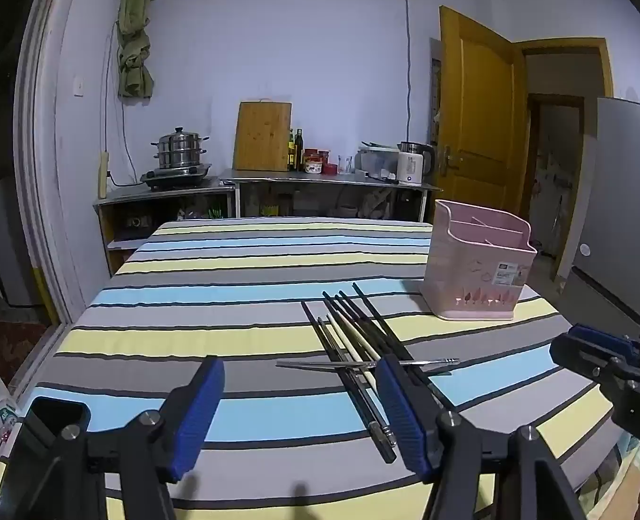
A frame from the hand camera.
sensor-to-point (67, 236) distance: 0.91 metres
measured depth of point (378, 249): 0.57 metres
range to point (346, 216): 1.77 metres
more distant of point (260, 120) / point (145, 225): point (260, 120)
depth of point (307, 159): 1.65 metres
